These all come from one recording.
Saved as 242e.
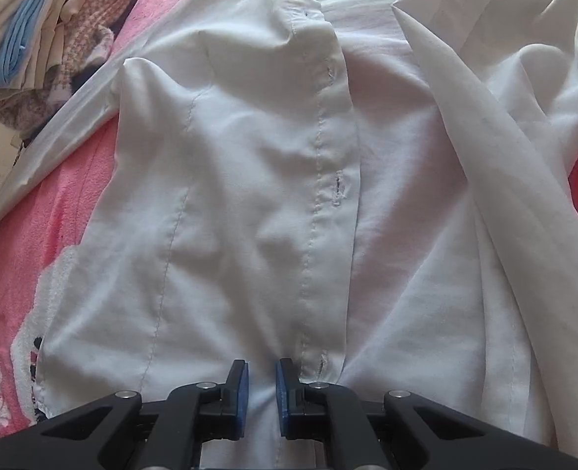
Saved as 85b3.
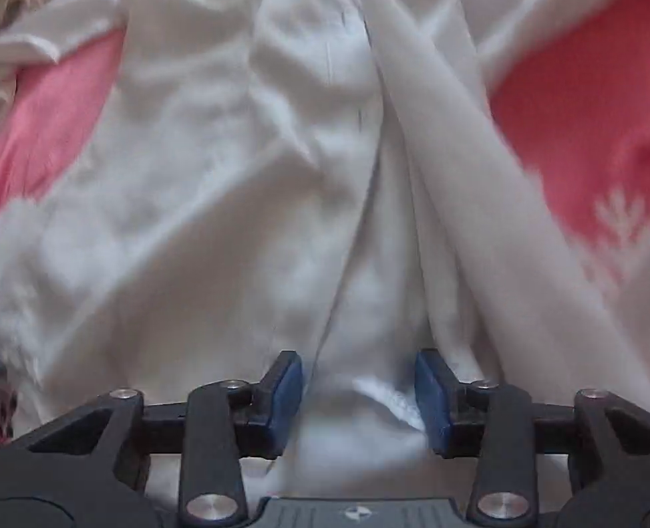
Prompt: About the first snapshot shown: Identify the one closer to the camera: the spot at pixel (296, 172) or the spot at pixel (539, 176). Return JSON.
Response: {"estimate": "spot at pixel (539, 176)"}

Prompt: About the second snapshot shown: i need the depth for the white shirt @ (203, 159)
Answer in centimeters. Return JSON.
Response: {"estimate_cm": 25.6}

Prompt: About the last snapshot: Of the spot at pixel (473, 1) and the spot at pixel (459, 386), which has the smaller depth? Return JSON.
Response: {"estimate": "spot at pixel (459, 386)"}

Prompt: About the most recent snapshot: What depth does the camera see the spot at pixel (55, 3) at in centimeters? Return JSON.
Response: {"estimate_cm": 43.1}

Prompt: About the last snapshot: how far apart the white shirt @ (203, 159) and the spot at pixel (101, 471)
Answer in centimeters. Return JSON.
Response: {"estimate_cm": 21.3}

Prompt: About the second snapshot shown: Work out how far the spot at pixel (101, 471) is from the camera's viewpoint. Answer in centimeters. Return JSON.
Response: {"estimate_cm": 6.4}

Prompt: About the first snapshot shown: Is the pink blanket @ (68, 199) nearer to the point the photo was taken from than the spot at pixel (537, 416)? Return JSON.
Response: {"estimate": false}

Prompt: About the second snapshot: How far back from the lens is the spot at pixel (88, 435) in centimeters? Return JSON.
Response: {"estimate_cm": 8.2}

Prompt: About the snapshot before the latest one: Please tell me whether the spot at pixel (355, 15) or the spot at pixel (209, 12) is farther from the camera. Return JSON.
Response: {"estimate": "spot at pixel (209, 12)"}

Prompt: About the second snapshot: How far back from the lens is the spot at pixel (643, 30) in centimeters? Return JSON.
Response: {"estimate_cm": 19.0}

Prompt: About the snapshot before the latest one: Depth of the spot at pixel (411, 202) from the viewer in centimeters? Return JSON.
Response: {"estimate_cm": 14.9}

